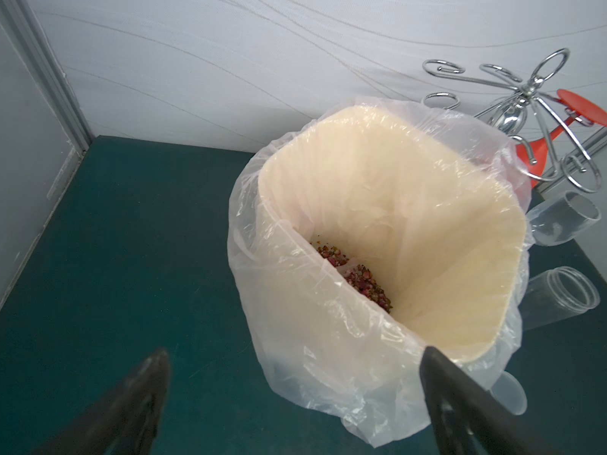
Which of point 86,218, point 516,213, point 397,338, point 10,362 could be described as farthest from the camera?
point 86,218

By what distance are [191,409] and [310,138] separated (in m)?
0.341

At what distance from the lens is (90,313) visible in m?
0.351

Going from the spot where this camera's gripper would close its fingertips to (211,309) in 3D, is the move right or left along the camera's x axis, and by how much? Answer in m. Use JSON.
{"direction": "left", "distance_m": 0.138}

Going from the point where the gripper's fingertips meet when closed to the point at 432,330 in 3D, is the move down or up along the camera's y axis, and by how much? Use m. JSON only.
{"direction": "down", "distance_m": 0.031}

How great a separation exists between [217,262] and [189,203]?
133 mm

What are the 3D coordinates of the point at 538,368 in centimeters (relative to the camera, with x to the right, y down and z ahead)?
(39.9, 22.5, 45.7)

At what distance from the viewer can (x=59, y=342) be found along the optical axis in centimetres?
32.8

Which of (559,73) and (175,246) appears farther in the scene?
(559,73)

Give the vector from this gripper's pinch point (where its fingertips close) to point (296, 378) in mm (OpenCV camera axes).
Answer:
(-1, 41, 66)

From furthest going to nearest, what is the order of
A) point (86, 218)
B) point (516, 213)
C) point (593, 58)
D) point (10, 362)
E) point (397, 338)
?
point (593, 58)
point (86, 218)
point (10, 362)
point (516, 213)
point (397, 338)

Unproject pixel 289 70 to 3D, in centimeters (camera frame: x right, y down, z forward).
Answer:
(-2.6, -27.0, 45.9)

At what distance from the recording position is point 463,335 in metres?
0.181

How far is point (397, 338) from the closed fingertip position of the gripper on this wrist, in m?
0.081

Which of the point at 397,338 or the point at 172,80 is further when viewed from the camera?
the point at 172,80

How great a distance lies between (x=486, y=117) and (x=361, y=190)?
176 mm

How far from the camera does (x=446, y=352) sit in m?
0.162

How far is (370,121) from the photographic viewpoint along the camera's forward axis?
0.279m

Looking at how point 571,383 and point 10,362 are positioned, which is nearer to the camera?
point 10,362

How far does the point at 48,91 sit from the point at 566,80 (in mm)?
993

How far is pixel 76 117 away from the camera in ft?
1.551

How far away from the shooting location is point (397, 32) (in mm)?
429

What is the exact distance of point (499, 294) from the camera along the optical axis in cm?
19.1

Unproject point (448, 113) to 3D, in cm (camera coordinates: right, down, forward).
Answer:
(14.7, -10.9, 26.2)

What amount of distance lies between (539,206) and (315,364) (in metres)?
0.533

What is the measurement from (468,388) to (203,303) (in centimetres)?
38.0

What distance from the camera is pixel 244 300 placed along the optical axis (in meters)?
0.183
